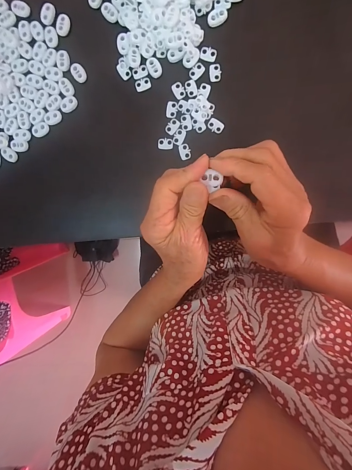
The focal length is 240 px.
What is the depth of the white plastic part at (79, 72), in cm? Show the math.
Opposite edges: (72, 64), (84, 82)
Actual size ≈ 2.7 cm
Size in pixels = √((84 − 72)² + (82 − 64)²) = 22 px
Depth = focal length × actual size ÷ size in pixels = 240 × 2.7 ÷ 22 = 29.5 cm
